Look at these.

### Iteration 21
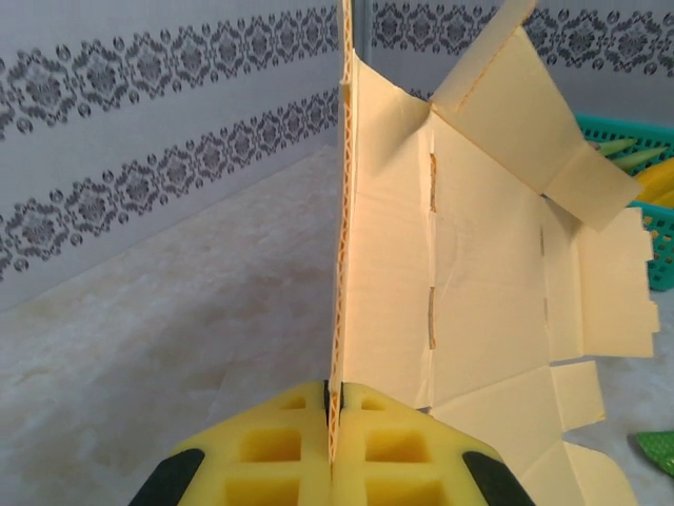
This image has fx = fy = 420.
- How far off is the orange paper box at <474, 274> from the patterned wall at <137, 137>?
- 46.3 centimetres
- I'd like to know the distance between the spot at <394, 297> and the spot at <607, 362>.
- 34.9 centimetres
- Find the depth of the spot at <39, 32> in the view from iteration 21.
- 38.6 centimetres

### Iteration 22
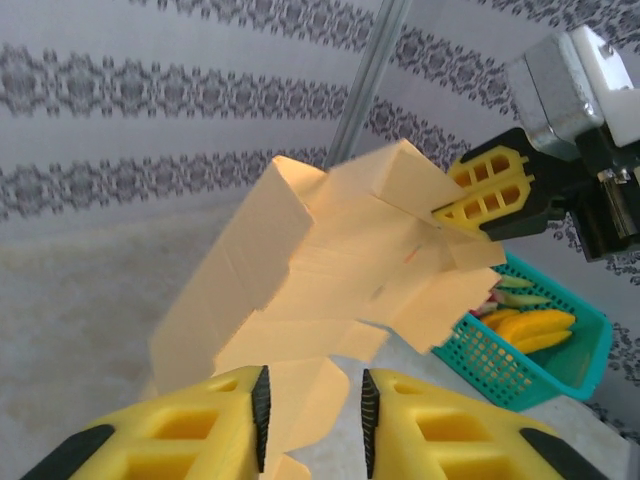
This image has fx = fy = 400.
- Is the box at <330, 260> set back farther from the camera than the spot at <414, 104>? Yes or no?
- no
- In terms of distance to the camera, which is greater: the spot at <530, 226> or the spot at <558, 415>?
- the spot at <558, 415>

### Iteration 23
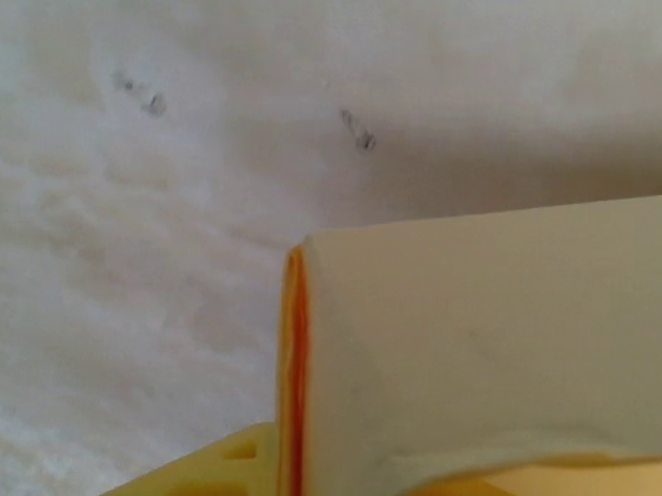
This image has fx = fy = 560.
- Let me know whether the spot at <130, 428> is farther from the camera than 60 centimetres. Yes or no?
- no
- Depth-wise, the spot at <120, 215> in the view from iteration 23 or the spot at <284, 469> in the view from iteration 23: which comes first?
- the spot at <284, 469> in the view from iteration 23
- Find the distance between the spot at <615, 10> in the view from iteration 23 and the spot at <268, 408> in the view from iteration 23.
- 17.8 centimetres

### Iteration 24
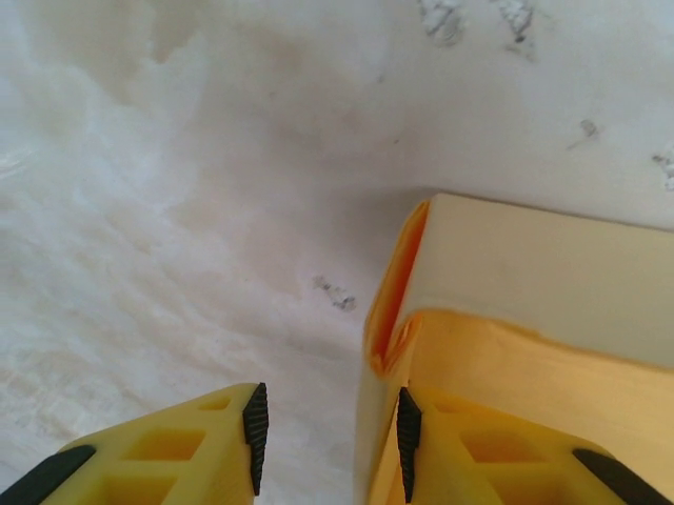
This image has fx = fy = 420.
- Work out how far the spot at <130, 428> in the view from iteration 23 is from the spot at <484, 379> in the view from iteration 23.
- 23.8 centimetres
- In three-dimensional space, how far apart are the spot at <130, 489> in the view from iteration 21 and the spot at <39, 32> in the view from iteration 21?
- 41.0 centimetres

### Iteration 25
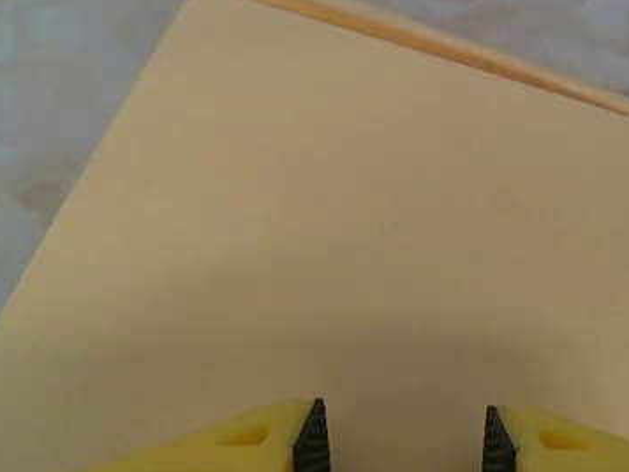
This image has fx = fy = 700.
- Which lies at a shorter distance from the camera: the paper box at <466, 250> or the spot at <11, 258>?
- the paper box at <466, 250>

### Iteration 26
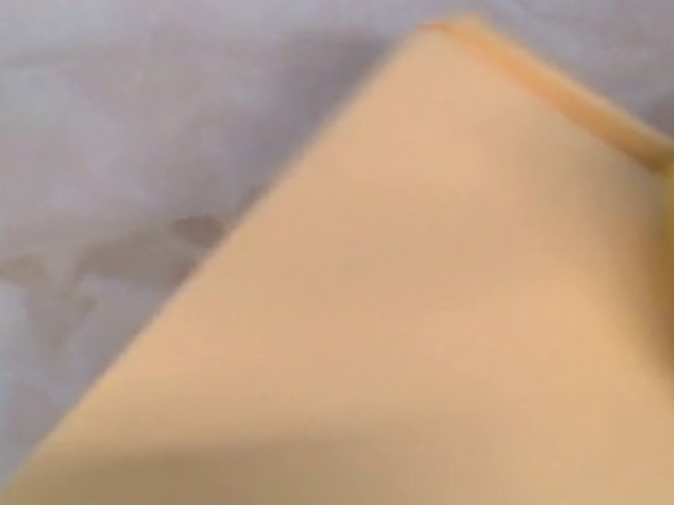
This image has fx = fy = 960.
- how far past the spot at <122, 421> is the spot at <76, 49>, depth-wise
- 5.9 centimetres
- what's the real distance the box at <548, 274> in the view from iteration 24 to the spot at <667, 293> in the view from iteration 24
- 2.0 centimetres
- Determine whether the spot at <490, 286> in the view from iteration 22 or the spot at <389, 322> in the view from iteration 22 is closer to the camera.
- the spot at <490, 286> in the view from iteration 22
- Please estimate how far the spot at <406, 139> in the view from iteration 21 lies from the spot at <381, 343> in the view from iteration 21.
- 6.3 centimetres
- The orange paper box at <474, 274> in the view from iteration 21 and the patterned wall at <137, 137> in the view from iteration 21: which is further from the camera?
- the patterned wall
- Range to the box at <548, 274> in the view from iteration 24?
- 7.7 centimetres
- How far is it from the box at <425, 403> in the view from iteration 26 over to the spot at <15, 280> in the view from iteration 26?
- 8.5 centimetres
